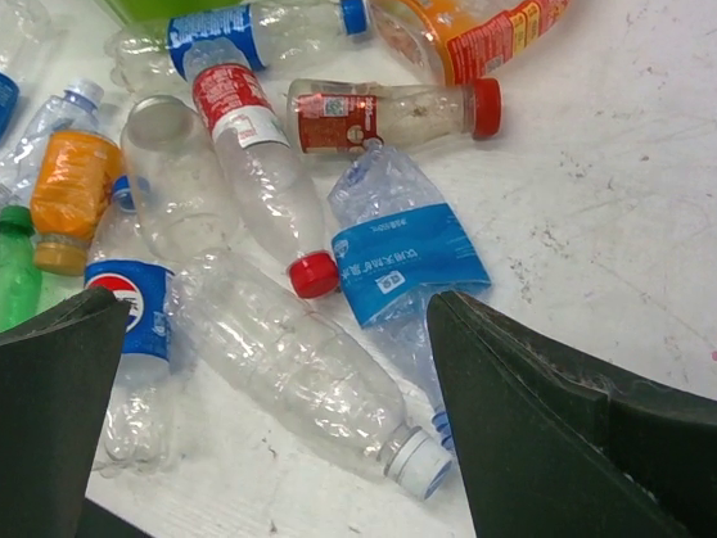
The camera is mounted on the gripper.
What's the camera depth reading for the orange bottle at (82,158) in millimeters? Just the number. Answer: 458
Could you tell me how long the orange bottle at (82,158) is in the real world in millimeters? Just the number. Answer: 129
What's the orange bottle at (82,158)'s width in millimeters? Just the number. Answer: 57
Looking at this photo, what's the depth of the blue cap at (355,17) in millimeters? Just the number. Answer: 461
